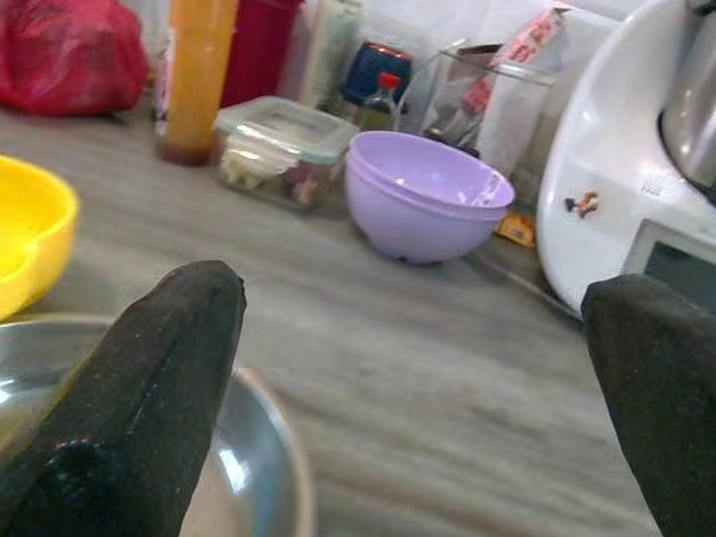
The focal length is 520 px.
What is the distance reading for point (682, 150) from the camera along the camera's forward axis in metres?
0.422

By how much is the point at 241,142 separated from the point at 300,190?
2.41 inches

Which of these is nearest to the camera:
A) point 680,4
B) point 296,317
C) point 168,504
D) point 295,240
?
point 168,504

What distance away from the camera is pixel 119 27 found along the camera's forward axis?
1.574ft

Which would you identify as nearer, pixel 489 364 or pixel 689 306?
pixel 689 306

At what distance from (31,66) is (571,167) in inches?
18.21

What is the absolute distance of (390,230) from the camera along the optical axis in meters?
0.394

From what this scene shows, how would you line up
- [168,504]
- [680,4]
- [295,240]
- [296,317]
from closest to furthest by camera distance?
[168,504], [296,317], [295,240], [680,4]

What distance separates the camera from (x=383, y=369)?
292 millimetres

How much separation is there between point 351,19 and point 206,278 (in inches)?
23.87

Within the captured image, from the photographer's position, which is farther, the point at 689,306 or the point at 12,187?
the point at 12,187

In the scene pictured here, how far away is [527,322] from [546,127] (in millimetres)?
284

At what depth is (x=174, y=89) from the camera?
17.10 inches

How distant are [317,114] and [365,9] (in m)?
0.209

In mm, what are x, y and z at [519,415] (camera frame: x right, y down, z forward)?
(91, 83, 293)

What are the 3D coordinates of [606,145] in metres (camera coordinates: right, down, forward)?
(0.206, -0.102, 0.425)

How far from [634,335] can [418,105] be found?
1.849ft

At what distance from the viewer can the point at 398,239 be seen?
0.397 meters

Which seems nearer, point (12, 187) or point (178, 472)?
point (178, 472)

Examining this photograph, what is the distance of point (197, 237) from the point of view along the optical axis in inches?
14.26

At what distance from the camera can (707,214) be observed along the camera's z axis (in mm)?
400

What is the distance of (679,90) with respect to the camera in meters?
0.439

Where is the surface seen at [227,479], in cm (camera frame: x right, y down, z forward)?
(-4.7, 7.6, 18.7)
